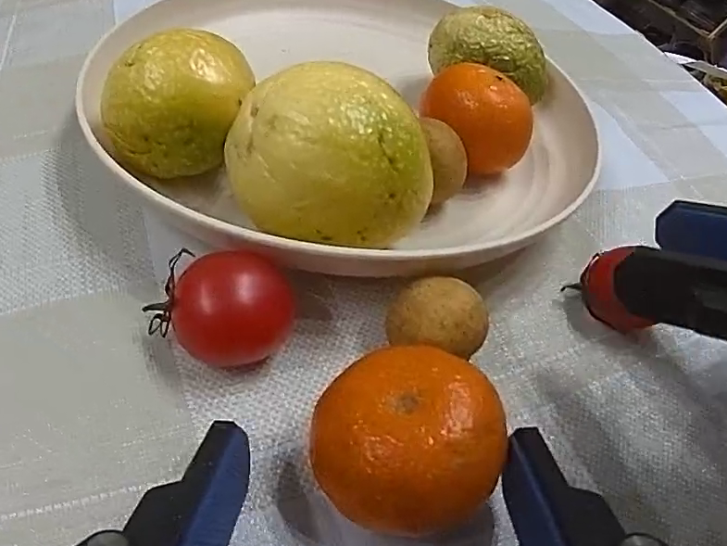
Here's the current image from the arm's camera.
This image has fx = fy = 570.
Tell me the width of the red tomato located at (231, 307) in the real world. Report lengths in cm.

~3.2 cm

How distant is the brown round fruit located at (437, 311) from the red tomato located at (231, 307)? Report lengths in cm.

~4.9 cm

